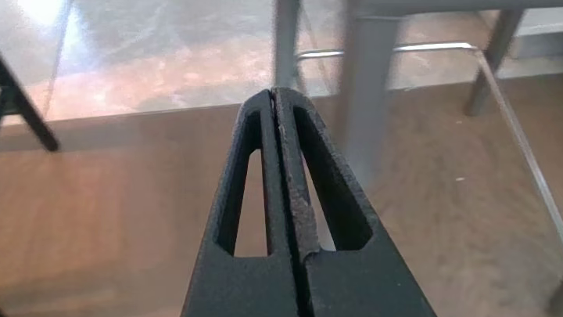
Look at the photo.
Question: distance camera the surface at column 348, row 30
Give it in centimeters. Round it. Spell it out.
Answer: thirty-eight centimetres

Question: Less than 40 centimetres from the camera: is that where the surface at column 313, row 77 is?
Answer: nope

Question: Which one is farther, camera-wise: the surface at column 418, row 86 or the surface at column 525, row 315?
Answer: the surface at column 418, row 86

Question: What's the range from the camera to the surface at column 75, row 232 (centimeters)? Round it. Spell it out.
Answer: eighty-four centimetres

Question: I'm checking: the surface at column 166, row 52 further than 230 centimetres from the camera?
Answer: nope

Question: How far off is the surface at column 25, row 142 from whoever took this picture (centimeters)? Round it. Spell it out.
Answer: ninety-six centimetres

